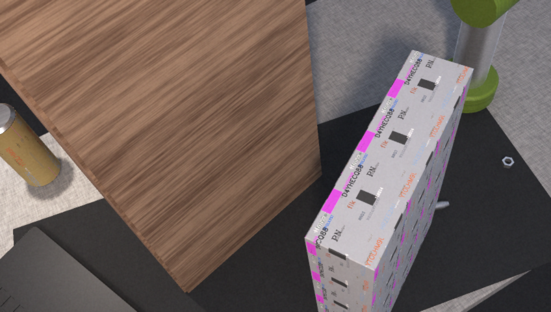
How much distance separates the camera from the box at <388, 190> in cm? 38
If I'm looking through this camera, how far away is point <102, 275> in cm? 69
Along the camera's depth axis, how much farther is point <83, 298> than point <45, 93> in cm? 32
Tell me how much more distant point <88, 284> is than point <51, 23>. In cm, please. 35
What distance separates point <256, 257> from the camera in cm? 67
